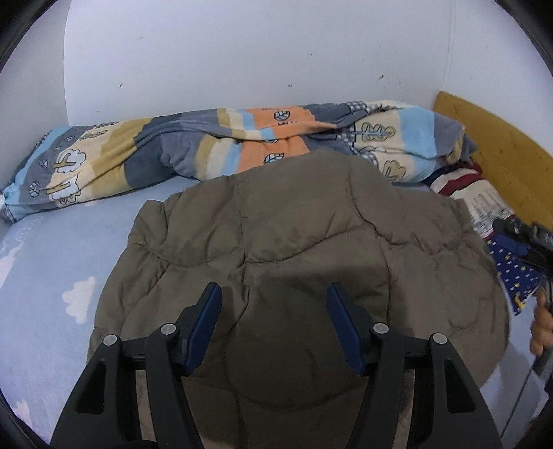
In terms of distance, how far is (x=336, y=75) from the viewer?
0.702m

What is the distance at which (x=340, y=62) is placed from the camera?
657mm

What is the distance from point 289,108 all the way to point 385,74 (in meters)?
0.616

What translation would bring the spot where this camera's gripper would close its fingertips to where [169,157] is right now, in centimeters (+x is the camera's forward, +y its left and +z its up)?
(28.0, 23.5, 19.9)

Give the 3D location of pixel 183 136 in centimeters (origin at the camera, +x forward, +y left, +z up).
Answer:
(39.6, 20.0, 20.4)

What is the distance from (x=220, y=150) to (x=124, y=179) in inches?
9.27

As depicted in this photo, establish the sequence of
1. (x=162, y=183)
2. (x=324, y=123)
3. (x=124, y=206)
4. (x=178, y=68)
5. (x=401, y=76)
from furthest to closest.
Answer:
(x=401, y=76) > (x=178, y=68) > (x=324, y=123) > (x=162, y=183) > (x=124, y=206)

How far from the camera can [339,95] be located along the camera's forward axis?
2.514ft

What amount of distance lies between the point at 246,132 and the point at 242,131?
0.033 ft

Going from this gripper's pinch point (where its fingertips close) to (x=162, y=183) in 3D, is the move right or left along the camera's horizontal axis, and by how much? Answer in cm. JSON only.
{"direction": "left", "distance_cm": 27.3}

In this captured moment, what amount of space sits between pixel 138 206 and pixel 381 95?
3.513 ft

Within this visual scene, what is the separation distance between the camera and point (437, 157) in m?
0.485

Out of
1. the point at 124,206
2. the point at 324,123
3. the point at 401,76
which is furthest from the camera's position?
the point at 401,76

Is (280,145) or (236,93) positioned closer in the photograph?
(280,145)

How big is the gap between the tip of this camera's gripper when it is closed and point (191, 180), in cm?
42.5

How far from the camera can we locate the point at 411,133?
0.476m

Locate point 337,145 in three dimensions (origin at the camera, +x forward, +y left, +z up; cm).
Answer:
(48.0, -15.3, 21.2)

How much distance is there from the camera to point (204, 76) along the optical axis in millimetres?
637

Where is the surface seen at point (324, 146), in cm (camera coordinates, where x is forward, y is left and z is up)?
(47.2, -11.8, 20.3)

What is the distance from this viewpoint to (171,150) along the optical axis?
0.400 meters

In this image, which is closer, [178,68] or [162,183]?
[162,183]

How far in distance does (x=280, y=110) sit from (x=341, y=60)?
0.475 m

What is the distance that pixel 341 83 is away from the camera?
2.387 ft

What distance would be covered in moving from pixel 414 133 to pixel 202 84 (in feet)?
2.551

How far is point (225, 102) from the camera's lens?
73.1cm
